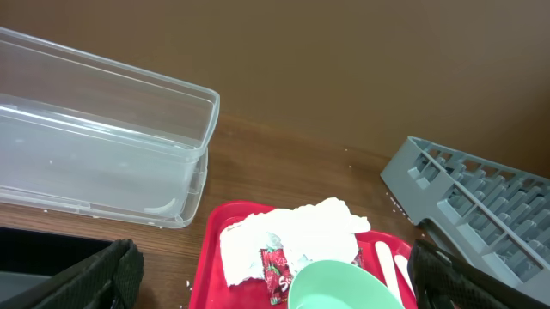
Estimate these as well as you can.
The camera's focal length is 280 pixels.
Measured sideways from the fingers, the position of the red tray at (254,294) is 2 cm to the left.
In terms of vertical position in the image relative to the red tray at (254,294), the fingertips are further up.
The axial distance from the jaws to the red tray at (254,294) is 11 cm.
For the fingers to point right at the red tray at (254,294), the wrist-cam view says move down.
